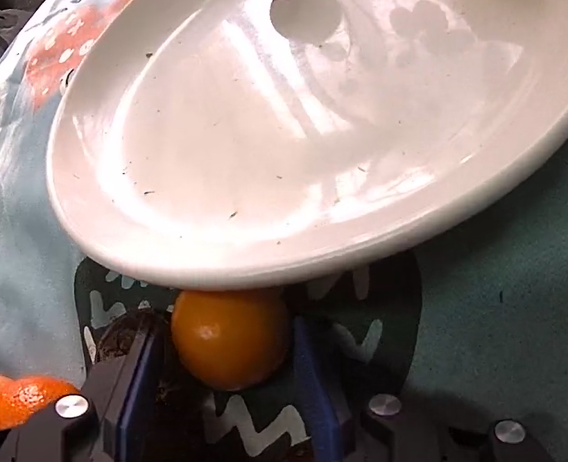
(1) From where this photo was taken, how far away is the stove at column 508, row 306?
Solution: I'd need a view that shows the stove, and this one doesn't.
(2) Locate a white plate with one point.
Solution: column 304, row 126
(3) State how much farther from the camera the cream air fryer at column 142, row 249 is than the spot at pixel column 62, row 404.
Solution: I can't see the cream air fryer here.
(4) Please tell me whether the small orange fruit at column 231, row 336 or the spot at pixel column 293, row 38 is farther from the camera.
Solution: the spot at pixel column 293, row 38
